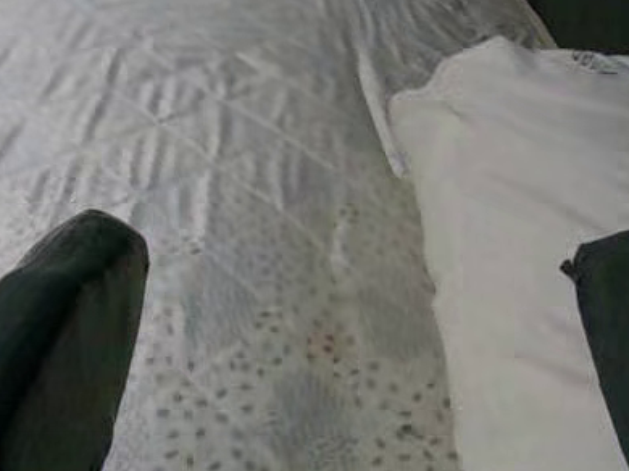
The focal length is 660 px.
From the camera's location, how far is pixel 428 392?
0.54 metres

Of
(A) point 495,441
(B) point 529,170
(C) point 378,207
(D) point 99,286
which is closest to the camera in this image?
(D) point 99,286

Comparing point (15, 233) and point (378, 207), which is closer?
point (15, 233)

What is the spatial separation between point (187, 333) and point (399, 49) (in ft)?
1.97

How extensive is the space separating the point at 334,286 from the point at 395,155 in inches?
9.05

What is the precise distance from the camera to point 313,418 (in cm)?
50.0

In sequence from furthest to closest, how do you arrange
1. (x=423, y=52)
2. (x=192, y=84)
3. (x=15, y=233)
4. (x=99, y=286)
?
(x=423, y=52) > (x=192, y=84) > (x=15, y=233) > (x=99, y=286)

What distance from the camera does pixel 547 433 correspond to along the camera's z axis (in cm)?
38.3

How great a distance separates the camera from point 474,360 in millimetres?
443

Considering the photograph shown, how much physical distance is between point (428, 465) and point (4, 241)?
0.41 m

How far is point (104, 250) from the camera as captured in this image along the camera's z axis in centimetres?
8.4

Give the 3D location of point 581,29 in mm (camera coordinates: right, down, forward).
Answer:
(396, -305, 969)

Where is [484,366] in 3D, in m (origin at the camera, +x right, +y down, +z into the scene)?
(0.112, 0.086, 0.434)

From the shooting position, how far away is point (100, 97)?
77.3 cm

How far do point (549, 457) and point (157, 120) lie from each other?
557mm

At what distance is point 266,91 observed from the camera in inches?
32.78

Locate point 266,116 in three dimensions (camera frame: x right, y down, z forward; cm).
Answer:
(-5.7, -14.3, 78.9)

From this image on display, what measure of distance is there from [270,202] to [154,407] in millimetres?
259

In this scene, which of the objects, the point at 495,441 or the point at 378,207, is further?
the point at 378,207

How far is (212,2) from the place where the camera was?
1001mm

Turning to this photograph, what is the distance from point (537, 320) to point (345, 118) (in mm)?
447

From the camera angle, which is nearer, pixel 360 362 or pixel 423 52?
pixel 360 362

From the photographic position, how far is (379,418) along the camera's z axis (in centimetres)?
51.1
